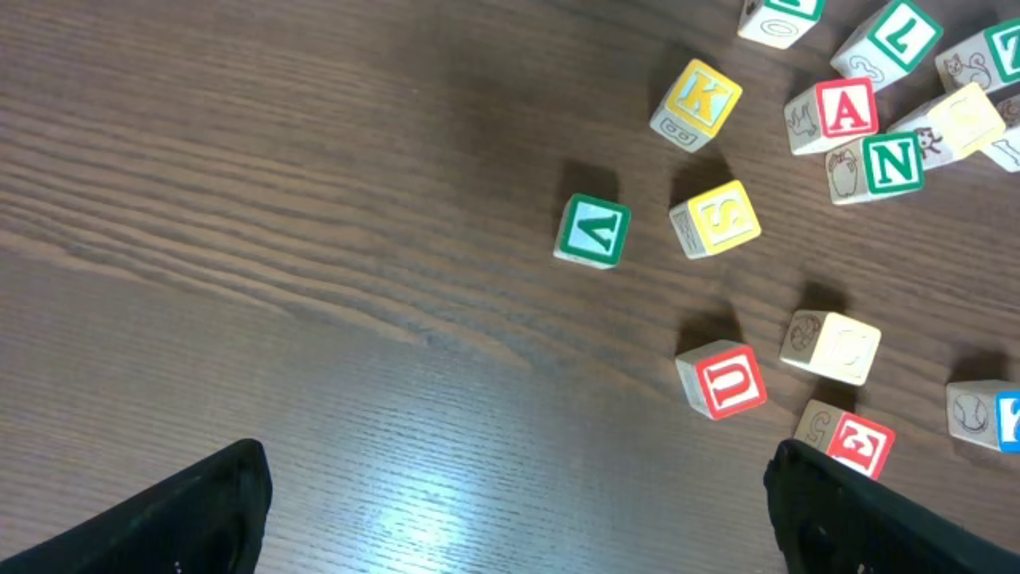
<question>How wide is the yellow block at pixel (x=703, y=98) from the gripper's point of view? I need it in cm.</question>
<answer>I'd put it at 3.0 centimeters.</answer>
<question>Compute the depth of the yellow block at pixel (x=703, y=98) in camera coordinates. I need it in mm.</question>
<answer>Around 258 millimeters.</answer>
